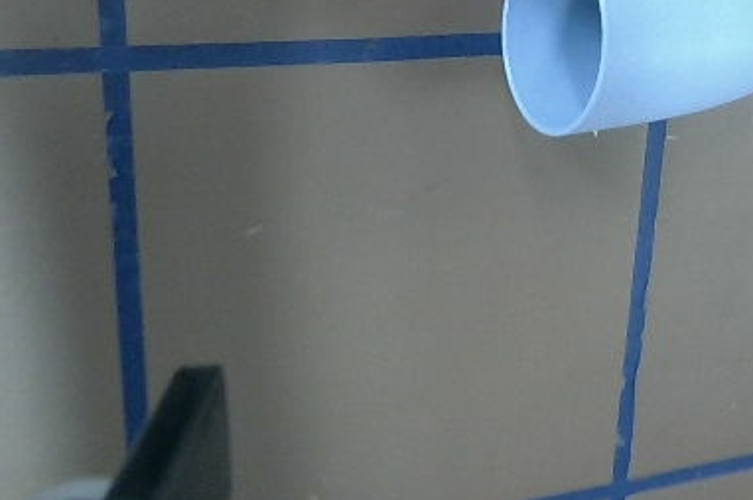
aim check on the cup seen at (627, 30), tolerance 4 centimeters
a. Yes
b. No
b.
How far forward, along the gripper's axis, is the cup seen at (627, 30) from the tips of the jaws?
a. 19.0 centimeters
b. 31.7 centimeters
a.
